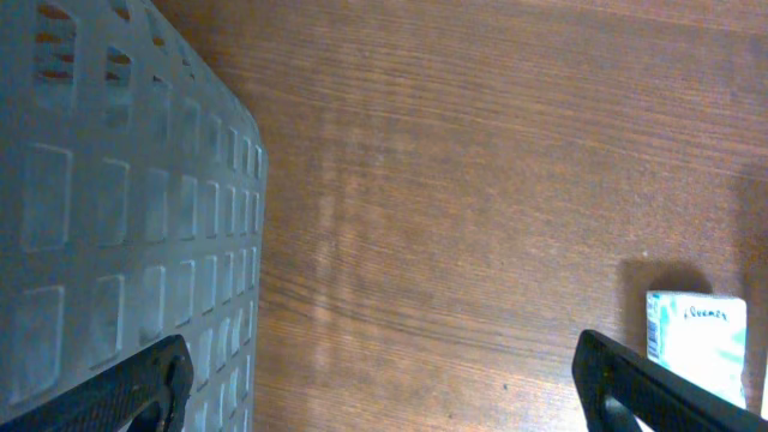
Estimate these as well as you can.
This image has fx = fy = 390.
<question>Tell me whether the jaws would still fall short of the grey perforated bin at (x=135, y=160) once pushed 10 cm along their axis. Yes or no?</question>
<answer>no</answer>
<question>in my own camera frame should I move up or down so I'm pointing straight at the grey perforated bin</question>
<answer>up</answer>
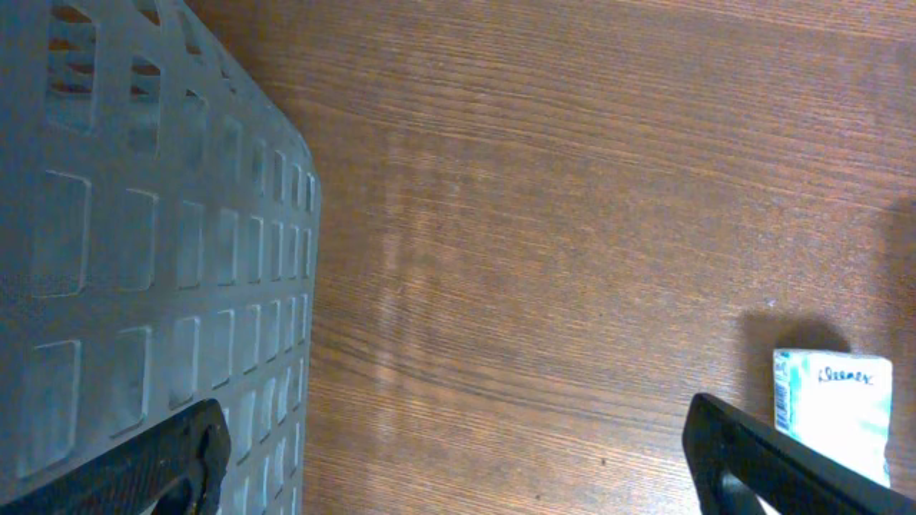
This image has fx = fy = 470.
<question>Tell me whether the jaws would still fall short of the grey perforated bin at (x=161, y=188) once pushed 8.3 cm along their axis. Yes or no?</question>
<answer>no</answer>
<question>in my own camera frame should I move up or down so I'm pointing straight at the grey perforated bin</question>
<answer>up</answer>
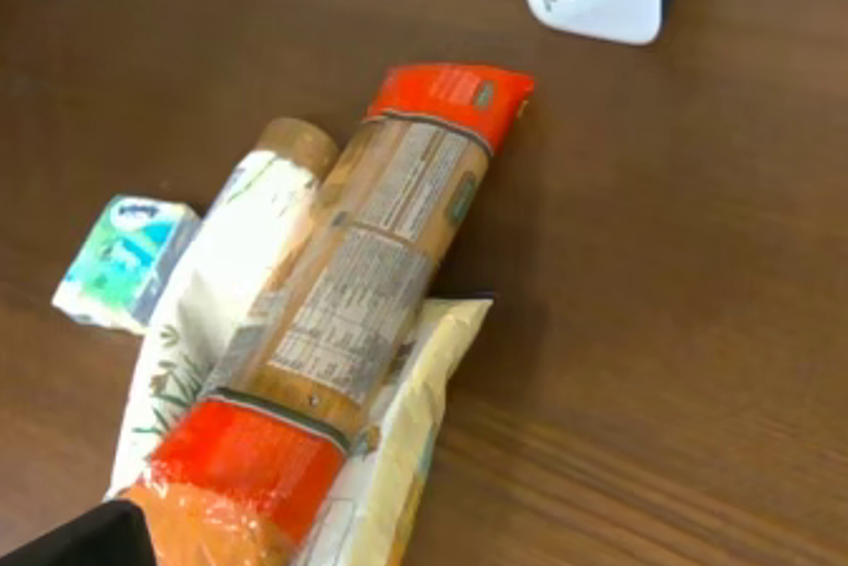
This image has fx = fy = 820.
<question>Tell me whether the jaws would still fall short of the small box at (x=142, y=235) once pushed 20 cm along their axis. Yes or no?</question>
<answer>yes</answer>
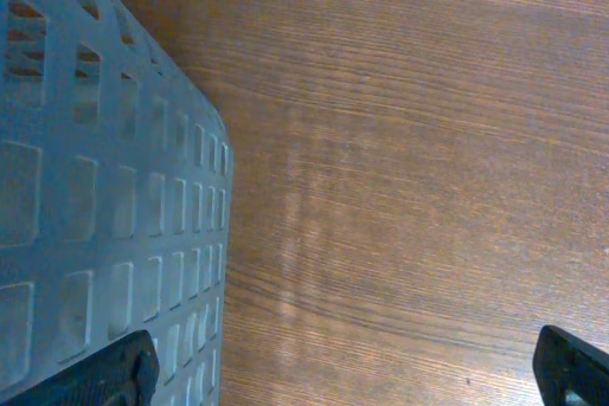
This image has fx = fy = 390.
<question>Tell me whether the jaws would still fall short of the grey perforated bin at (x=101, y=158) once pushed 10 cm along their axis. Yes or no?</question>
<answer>no</answer>
